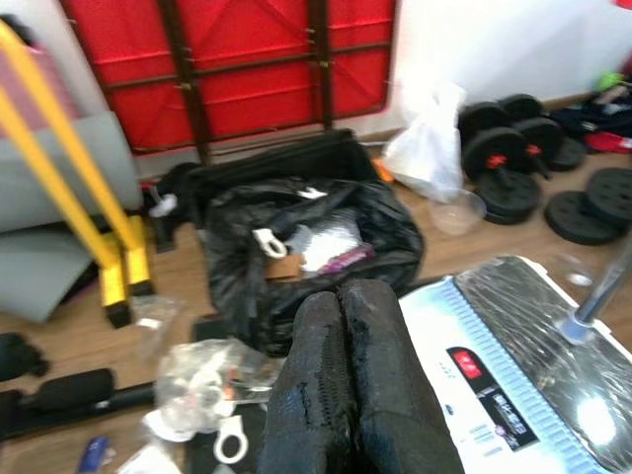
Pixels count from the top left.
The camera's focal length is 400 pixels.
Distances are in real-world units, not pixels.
- Distance between pixel <148, 318> and pixel <558, 260> please
- 1116 mm
- camera to pixel <322, 276> distance pls
- 892 mm
- hey which is further back, pixel <300, 17> or pixel <395, 431>
- Pixel <300, 17>
- camera to pixel <148, 318> distance pls
- 1010 mm
- How far away does pixel <156, 323> sit from the point where this was shot?
- 998 mm
- How much is the distance from pixel <156, 323> to pixel <395, 431>?
- 1014 mm
- Are the camera and pixel <148, 56> more than 400 mm apart? Answer yes or no.
- Yes
- Does pixel <558, 260> lie beyond 700 mm of the camera? Answer yes or no.
- Yes
